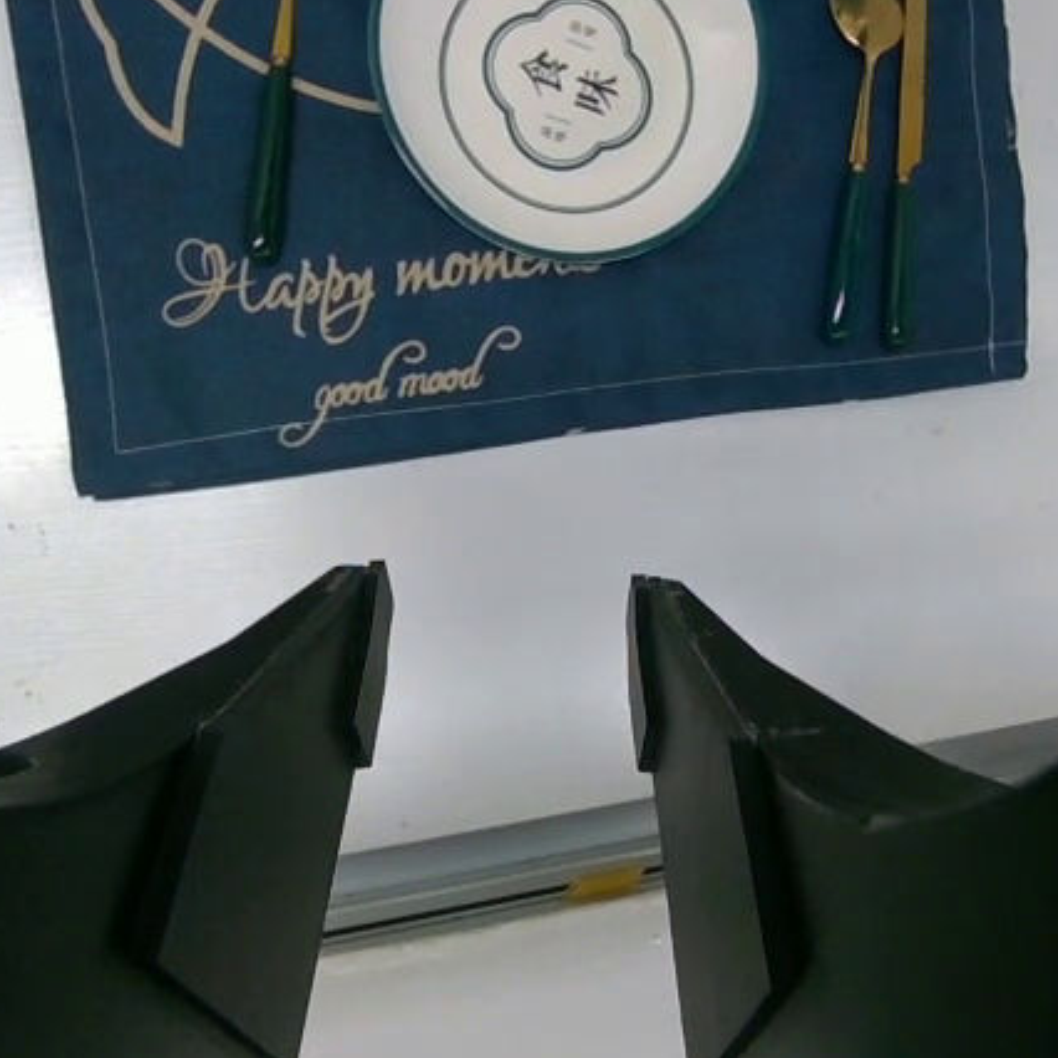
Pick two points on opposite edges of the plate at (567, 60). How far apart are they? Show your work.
Real span ≈ 17.7 cm
Edge pixels: (373, 70), (758, 70)
Apparent span = 758 - 373 = 385 px
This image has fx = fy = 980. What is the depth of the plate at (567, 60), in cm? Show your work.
Depth = focal length * real span / apparent span = 980 * 17.7 / 385 = 45.1 cm
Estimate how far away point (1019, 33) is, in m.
0.49
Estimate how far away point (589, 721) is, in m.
0.48
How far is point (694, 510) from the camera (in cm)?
47.7
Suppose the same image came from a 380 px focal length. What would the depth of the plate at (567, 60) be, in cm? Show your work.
Depth = focal length * real span / apparent span = 380 * 17.7 / 385 = 17.5 cm
